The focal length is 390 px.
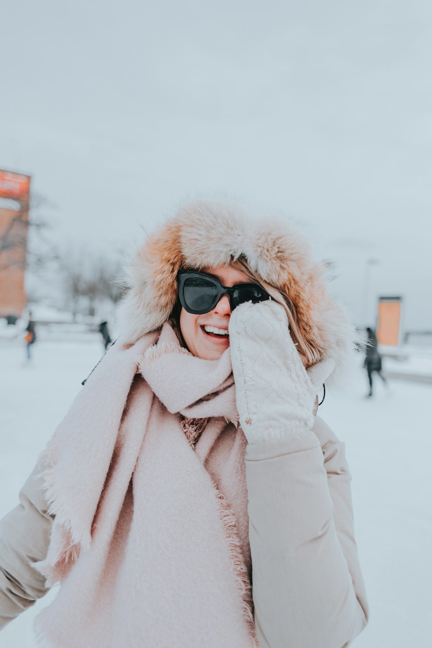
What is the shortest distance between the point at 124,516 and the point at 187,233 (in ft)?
2.68

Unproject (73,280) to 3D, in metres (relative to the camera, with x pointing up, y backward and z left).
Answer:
(4.87, -44.12, 16.01)

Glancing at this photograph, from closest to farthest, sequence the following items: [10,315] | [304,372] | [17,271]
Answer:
[304,372] < [10,315] < [17,271]

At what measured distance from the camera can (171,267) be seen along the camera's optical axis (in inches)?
50.6

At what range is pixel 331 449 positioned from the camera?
40.6 inches

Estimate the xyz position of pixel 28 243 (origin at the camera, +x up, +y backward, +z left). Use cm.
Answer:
(406, -1973, 941)

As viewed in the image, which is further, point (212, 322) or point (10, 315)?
point (10, 315)

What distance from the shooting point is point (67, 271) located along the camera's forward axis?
44.4 m

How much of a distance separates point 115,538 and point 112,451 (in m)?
0.23

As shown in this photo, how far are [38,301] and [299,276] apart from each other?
62522mm

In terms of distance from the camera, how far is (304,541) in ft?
2.54

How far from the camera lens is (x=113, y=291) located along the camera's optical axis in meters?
40.4

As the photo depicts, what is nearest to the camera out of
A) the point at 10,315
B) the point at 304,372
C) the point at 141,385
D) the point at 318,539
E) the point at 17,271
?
the point at 318,539

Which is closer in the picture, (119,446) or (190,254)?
(119,446)

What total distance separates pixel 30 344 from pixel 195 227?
12.0 meters

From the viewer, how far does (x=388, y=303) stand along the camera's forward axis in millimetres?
17781

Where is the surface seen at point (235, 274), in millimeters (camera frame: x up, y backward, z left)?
(149, -1173, -57)

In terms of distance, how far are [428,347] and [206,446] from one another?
79.0 feet

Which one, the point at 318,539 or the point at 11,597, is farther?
the point at 11,597

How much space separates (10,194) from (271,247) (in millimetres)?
37573

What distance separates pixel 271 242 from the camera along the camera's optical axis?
3.75ft

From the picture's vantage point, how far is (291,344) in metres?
0.96

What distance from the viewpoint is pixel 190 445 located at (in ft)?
3.43
